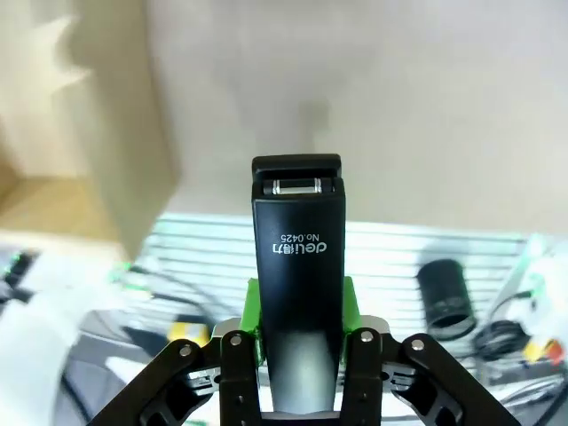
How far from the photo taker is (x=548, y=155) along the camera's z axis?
0.170m

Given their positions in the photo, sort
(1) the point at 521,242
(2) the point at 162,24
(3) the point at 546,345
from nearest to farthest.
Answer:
(2) the point at 162,24 < (1) the point at 521,242 < (3) the point at 546,345

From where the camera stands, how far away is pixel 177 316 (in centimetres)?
62.9

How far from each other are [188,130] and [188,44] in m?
0.057

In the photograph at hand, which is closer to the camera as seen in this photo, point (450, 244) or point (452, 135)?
point (452, 135)

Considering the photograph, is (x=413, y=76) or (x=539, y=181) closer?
(x=413, y=76)

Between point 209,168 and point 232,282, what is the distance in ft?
1.138

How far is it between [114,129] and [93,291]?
38.4cm

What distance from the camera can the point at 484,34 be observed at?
0.428ft

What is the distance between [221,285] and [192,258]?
0.238ft

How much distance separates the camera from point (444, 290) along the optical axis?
404 millimetres

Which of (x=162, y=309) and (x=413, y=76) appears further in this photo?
(x=162, y=309)

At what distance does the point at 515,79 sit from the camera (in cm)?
14.3

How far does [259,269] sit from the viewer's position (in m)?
0.105

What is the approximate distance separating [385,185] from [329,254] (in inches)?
4.88

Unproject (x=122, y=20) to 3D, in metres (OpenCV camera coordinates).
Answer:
(-0.075, -0.093, 0.118)

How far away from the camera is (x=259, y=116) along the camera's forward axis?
7.32 inches

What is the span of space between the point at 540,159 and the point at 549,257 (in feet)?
1.061

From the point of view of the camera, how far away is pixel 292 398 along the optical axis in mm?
120

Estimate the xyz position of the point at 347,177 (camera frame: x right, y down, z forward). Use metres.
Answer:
(0.042, -0.027, 0.208)

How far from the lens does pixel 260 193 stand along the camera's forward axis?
3.95 inches

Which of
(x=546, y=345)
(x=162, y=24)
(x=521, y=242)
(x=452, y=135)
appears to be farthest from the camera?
(x=546, y=345)

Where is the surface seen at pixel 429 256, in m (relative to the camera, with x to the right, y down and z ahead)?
(0.212, 0.054, 0.437)
